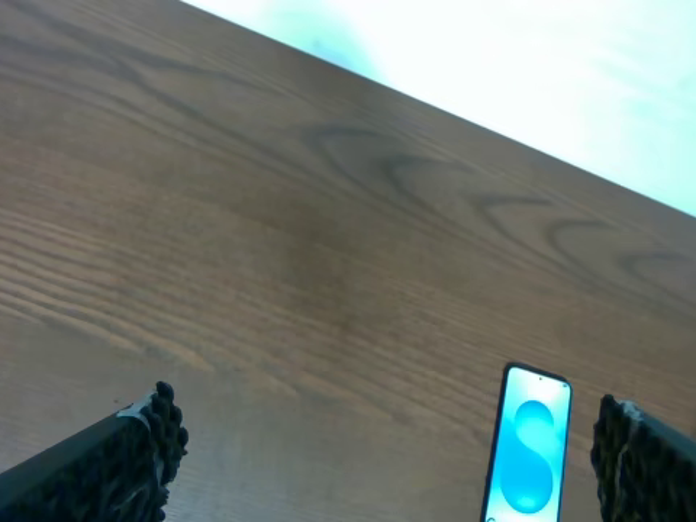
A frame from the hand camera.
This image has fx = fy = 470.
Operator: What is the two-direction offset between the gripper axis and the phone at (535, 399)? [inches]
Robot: right by 5.6 in, down by 10.1 in
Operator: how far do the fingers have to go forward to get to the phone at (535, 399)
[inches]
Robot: 11.4 in
